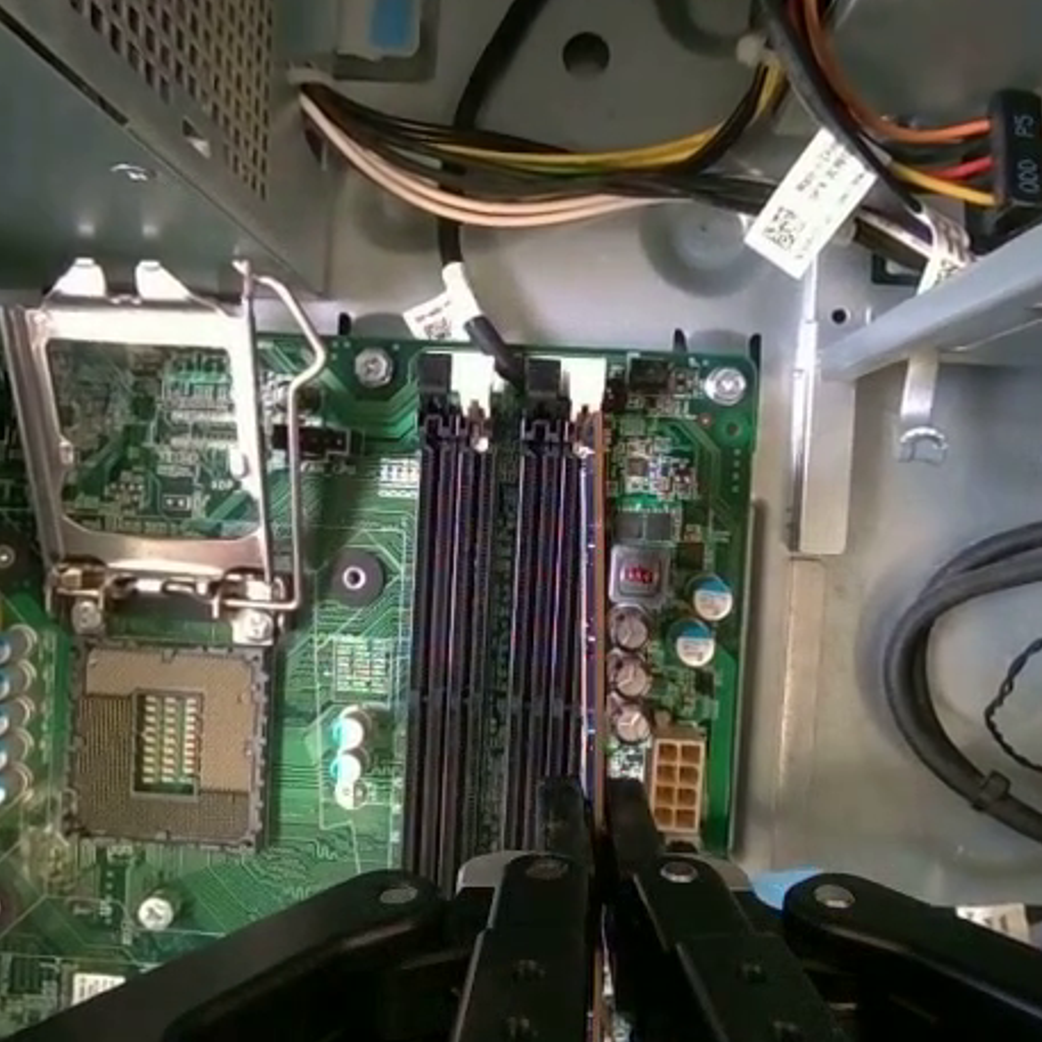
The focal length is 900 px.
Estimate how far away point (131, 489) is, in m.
0.19
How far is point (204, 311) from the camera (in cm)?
16.1
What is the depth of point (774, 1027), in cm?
7.8
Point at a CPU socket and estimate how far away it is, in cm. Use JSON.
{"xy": [165, 746], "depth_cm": 18.9}
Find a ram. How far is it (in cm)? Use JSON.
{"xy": [591, 612], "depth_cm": 17.9}
